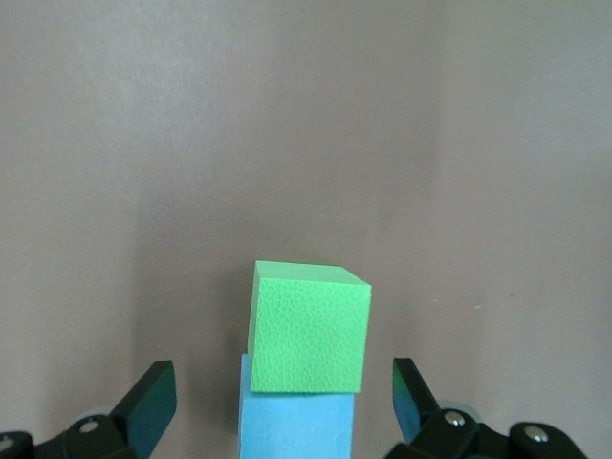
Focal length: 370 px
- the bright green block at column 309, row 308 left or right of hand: right
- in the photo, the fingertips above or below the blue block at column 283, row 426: above
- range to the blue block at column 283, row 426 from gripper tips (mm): 40
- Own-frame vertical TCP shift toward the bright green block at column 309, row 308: up
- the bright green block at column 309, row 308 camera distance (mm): 178
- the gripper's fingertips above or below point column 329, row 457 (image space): above
